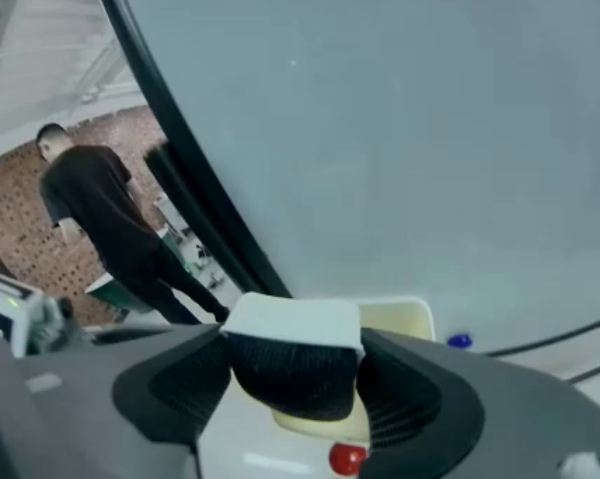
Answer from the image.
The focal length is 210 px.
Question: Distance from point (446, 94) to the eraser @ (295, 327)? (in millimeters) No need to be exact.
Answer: I'd say 120 mm.

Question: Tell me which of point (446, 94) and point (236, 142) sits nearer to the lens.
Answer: Closer: point (446, 94)

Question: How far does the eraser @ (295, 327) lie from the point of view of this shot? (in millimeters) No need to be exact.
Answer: 79 mm or so.

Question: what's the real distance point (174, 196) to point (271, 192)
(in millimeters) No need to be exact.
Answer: They're about 66 mm apart.

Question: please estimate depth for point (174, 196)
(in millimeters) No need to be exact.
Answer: 126 mm.

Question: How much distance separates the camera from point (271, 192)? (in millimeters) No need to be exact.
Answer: 124 mm, roughly.

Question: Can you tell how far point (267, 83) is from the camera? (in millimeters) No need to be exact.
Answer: It's roughly 84 mm from the lens.

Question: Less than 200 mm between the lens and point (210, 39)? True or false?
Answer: true

